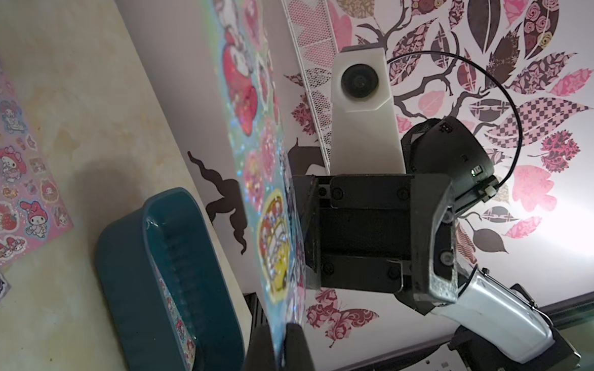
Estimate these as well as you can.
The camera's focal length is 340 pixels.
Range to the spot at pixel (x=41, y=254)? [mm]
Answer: 273 millimeters
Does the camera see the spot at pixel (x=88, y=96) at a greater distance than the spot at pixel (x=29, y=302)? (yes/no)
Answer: Yes
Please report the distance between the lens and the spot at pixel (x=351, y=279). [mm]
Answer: 221 millimeters
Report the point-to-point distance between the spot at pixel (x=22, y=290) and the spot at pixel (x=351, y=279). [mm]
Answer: 244 millimeters
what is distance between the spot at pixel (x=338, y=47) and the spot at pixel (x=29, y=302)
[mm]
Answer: 618 millimeters
